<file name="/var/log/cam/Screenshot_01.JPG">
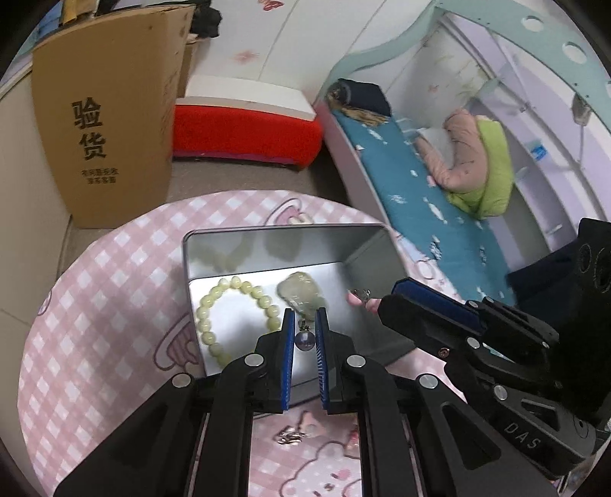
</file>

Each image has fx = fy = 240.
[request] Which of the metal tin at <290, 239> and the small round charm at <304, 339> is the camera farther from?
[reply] The metal tin.
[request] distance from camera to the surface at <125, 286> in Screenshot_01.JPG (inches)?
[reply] 5.4 inches.
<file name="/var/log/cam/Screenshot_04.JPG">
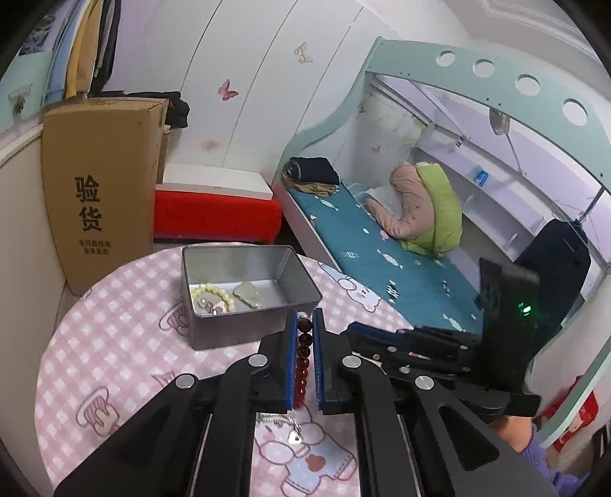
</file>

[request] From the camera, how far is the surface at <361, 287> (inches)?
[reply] 16.9 inches.
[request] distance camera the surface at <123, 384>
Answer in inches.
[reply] 6.0 inches.
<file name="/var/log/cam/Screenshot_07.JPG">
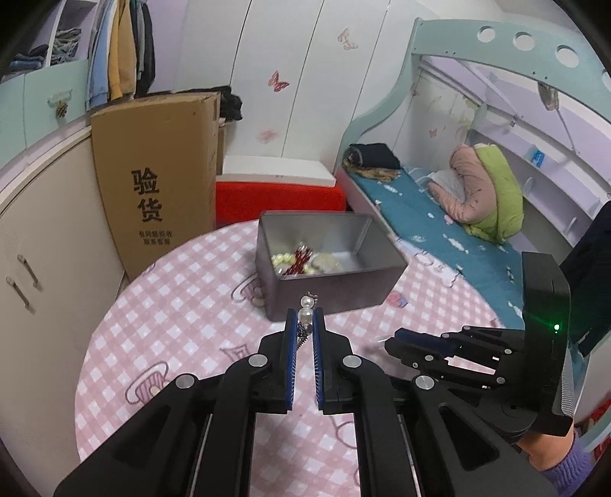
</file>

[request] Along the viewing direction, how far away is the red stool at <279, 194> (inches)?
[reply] 49.3 inches.
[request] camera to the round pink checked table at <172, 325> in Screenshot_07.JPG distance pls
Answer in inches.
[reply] 7.8 inches.
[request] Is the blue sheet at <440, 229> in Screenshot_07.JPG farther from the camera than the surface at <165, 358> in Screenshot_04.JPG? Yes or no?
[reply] Yes.
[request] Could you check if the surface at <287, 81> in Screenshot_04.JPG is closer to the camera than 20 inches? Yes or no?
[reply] No.
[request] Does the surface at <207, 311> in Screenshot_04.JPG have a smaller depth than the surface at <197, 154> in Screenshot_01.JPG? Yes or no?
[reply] Yes.
